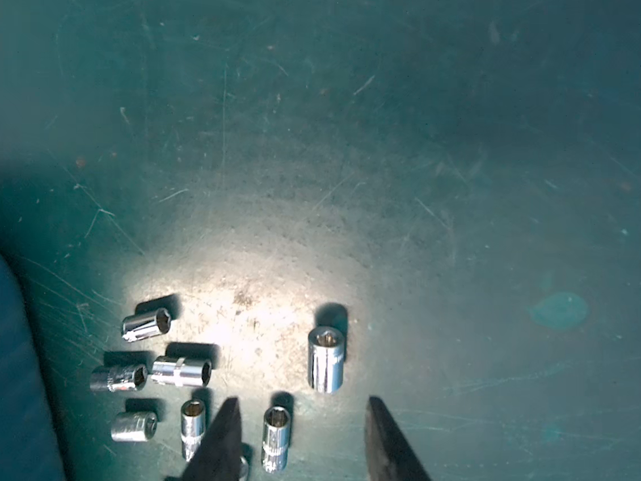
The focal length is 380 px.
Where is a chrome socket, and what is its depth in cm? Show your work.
Location: (171, 371)
Edges: (150, 369), (210, 374)
Apparent size = sqrt((210 - 150)^2 + (374 - 369)^2) = 60 px
True size: about 2.9 cm
Depth = focal length * true size / apparent size = 380 * 2.9 / 60 = 18.4 cm
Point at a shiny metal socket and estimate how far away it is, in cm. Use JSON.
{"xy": [325, 337], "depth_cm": 16.6}
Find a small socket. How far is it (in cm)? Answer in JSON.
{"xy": [277, 418], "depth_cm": 18.6}
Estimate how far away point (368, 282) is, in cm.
16.2
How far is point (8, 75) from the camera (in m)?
0.169
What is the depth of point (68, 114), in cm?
16.9
